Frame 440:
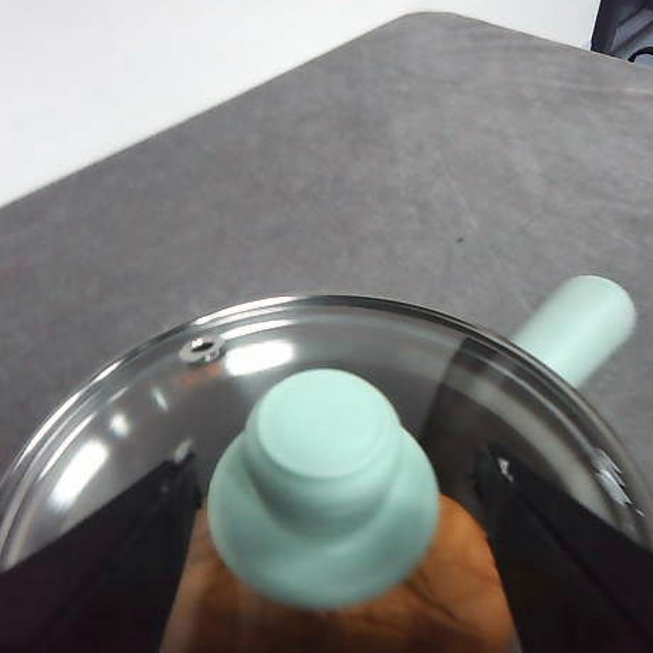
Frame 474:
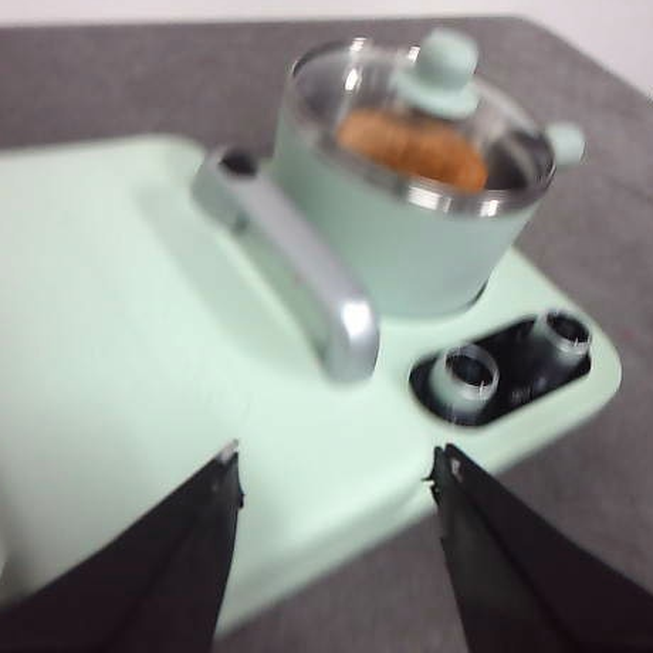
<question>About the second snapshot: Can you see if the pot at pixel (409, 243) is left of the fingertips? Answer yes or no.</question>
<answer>no</answer>
